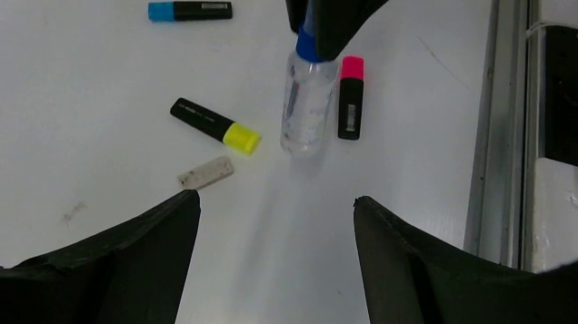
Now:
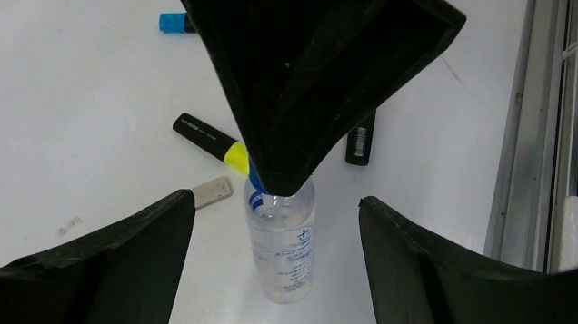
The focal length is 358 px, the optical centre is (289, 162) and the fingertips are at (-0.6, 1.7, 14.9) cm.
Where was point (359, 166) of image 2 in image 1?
[351, 141]
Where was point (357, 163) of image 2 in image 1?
[349, 138]
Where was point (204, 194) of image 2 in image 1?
[207, 173]
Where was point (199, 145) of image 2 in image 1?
[197, 128]
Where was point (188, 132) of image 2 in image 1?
[186, 115]
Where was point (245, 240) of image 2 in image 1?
[248, 216]
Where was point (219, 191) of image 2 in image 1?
[221, 170]
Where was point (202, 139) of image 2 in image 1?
[200, 121]
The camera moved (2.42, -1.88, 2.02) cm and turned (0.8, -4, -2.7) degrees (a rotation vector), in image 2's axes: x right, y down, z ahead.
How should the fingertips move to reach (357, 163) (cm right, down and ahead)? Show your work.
In image 1: (349, 138)
Lens distortion: small
Without the rotation = (349, 138) rotated by (-0.8, 4, 2.7) degrees = (376, 146)
Parallax in x = 376 − 357 = 19 px
Pixels from centre = 376 − 289 = 87 px
Depth = (focal length × move right − pixels from centre × move ahead) / parallax = (358 × 2.42 − 87 × 2.02) / 19 = (866.36 − 175.74) / 19 = 690.62 / 19 = 36.3 cm
Right of the camera = (x − centre x) × depth / focal length = (357 − 289) × 36.3 / 358 = 6.9 cm
Down from the camera = (y − centre y) × depth / focal length = (163 − 162) × 36.3 / 358 = 0.1 cm
Offset = (right, down, depth) − fingertips = (6.9, 0.1, 36.3) − (-0.6, 1.7, 14.9) = (7.5, -1.6, 21.4) cm
Between the fingers? no
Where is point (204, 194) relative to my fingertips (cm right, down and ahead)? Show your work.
In image 1: (207, 173)
Lens distortion: small
Without the rotation = (207, 173) rotated by (-0.8, 4, 2.7) degrees = (232, 175)
Parallax in x = 232 − 204 = 28 px
Pixels from centre = 232 − 289 = -57 px
Depth = (focal length × move right − pixels from centre × move ahead) / parallax = (358 × 2.42 − (-57) × 2.02) / 28 = (866.36 − (-115.14)) / 28 = 981.5 / 28 = 35.1 cm
Right of the camera = (x − centre x) × depth / focal length = (204 − 289) × 35.1 / 358 = -8.3 cm
Down from the camera = (y − centre y) × depth / focal length = (194 − 162) × 35.1 / 358 = 3.1 cm
Offset = (right, down, depth) − fingertips = (-8.3, 3.1, 35.1) − (-0.6, 1.7, 14.9) = (-7.7, 1.4, 20.2) cm
Between the fingers? no
